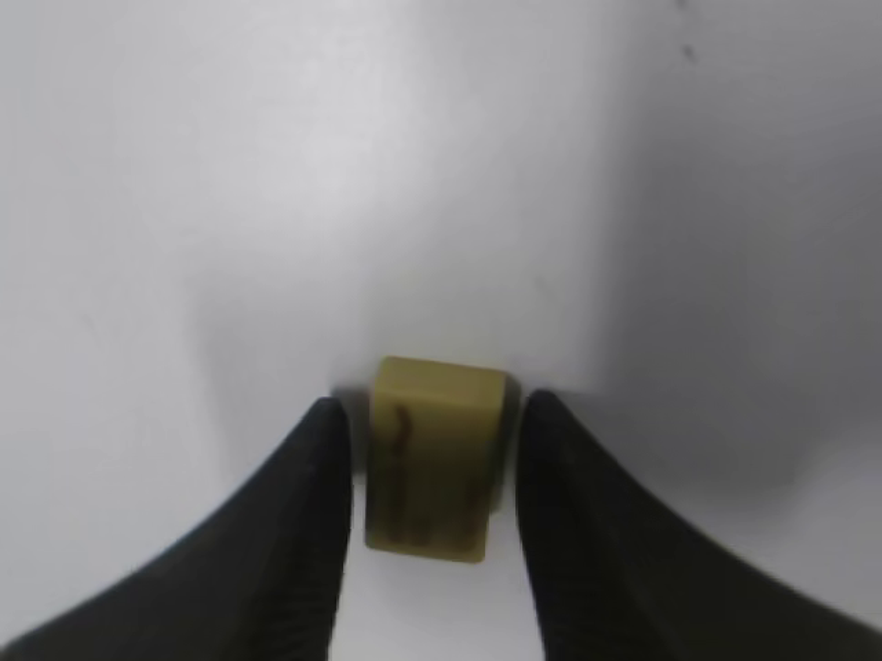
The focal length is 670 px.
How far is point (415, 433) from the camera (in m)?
0.104
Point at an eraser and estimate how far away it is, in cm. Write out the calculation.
Location: (430, 456)
Edge pixels: (421, 554), (442, 362)
Apparent span = sqrt((442 - 421)^2 + (554 - 362)^2) = 193 px
True span: about 3.2 cm
Distance = focal length * true span / apparent span = 670 * 3.2 / 193 = 11.1 cm
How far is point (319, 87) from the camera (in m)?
0.097
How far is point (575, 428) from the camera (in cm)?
10.3
